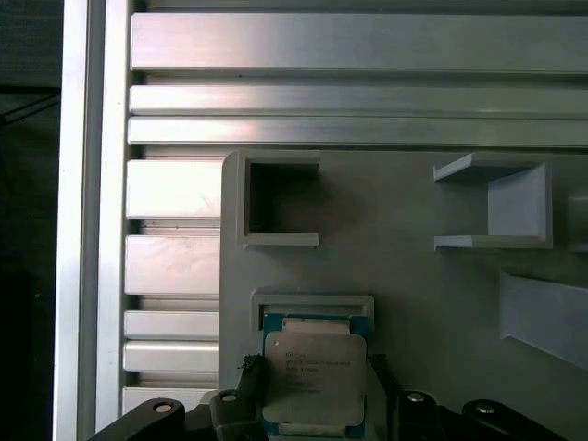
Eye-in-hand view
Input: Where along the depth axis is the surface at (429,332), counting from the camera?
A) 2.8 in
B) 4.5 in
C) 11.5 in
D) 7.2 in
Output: D
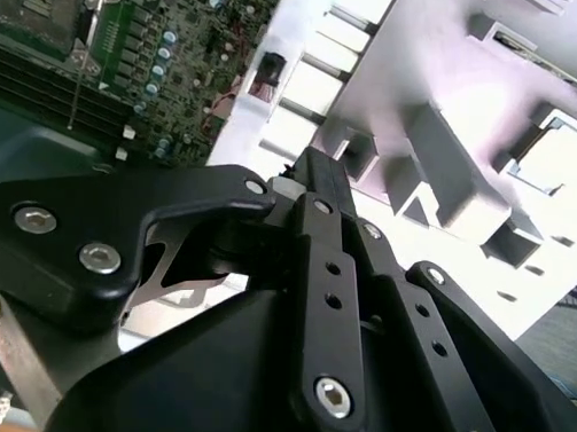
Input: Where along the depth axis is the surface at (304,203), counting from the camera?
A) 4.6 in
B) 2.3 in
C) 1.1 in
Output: A
